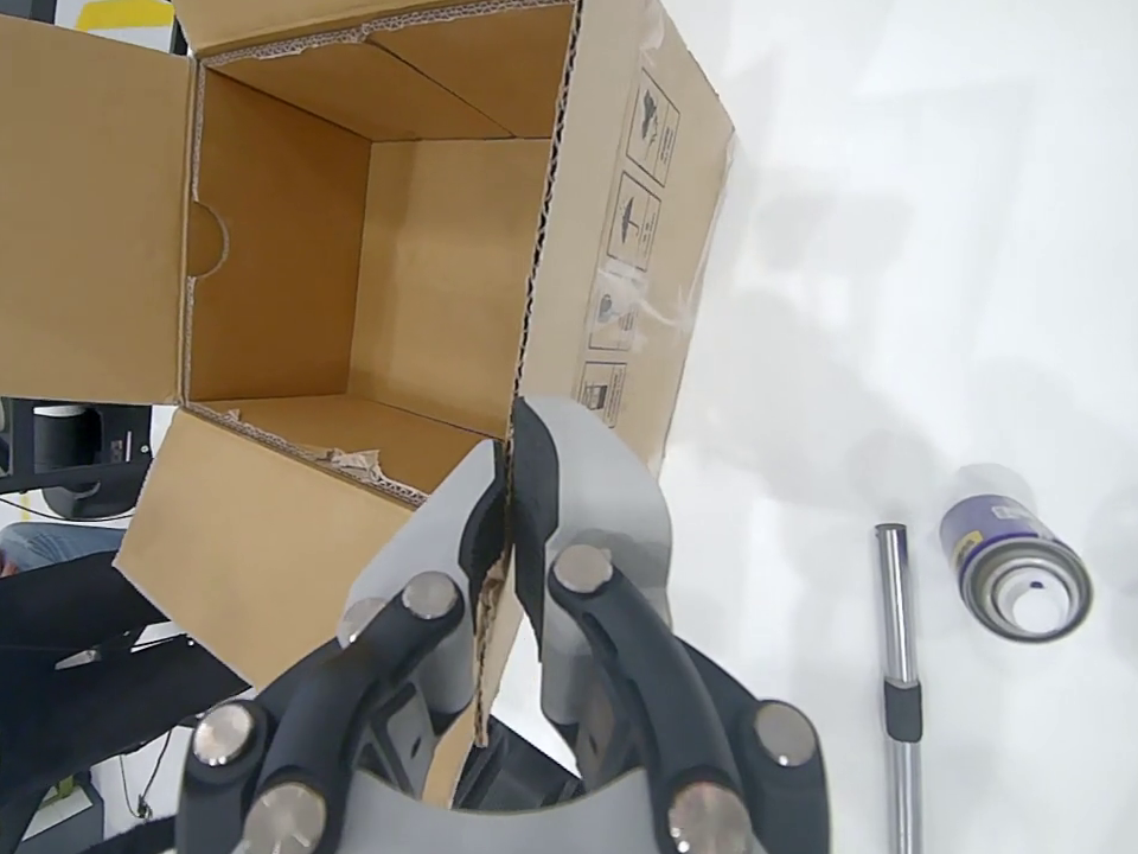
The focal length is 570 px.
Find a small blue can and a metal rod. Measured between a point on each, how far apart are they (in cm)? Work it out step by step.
Small blue can: pixel (1014, 567), depth ≈ 20.2 cm
Metal rod: pixel (896, 698), depth ≈ 30.3 cm
Gap in the image plane ≈ 10.2 cm
Depth gap = 30.3 - 20.2 = 10.1 cm
Total distance = sqrt(gap in the image plane^2 + depth gap^2) = sqrt(10.2^2 + 10.1^2) = 14.4 cm
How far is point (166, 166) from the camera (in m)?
0.36
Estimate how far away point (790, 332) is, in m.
0.33
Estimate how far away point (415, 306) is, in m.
0.46
